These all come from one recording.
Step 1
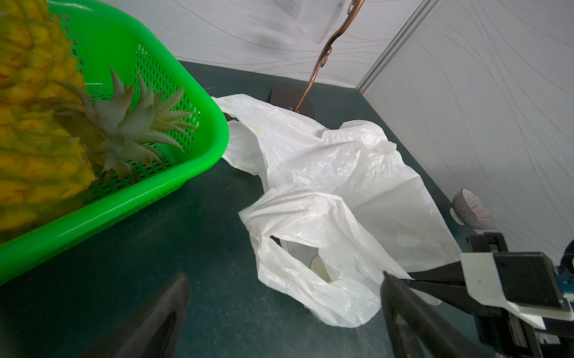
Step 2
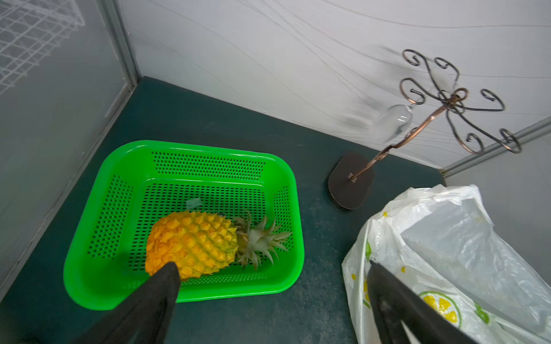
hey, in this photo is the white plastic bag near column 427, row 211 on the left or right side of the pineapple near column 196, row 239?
right
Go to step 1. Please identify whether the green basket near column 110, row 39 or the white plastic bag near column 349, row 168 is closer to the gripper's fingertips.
the white plastic bag
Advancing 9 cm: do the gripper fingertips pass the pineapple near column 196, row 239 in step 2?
no
